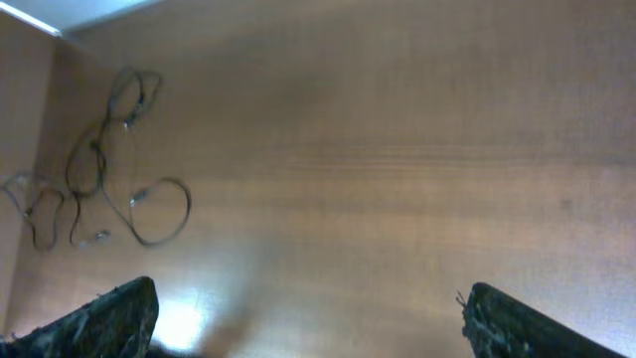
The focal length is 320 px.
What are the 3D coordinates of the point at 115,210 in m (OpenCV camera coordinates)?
(-0.419, 0.067, 0.673)

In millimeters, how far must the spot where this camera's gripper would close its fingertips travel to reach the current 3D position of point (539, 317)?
55

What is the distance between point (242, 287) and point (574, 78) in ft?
1.738

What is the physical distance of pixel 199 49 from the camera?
0.648 metres

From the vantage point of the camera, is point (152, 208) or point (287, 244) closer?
point (287, 244)

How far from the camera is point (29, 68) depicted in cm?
83.6

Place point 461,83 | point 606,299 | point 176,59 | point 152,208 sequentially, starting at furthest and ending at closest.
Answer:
point 176,59 → point 152,208 → point 461,83 → point 606,299

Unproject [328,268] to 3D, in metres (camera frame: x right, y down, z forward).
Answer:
(0.019, 0.129, 0.460)

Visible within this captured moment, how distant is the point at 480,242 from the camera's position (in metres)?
0.387

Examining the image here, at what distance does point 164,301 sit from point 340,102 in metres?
0.466

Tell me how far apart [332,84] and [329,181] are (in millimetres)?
155

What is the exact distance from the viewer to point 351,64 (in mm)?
499

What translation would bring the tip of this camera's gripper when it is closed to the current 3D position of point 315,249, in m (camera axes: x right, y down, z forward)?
(0.001, 0.069, 0.378)

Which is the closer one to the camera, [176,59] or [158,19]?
[176,59]

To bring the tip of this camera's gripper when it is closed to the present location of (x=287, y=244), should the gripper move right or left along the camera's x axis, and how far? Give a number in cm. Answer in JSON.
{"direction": "left", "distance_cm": 4.2}

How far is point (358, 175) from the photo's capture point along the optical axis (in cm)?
46.4

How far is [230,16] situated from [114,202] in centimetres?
45.1

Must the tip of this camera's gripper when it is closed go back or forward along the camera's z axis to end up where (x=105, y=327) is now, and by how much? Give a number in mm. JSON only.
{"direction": "back", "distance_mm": 23}

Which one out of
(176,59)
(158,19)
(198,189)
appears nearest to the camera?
(198,189)

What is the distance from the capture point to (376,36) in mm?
489

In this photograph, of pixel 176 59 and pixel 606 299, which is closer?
pixel 606 299

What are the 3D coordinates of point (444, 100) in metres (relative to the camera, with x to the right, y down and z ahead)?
(0.174, -0.104, 0.432)

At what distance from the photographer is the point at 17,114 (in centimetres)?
81.2

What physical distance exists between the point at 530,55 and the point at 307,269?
40.7 centimetres

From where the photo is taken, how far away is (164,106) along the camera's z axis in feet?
2.177

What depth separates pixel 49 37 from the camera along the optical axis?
2.882 ft

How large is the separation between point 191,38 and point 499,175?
0.622 m
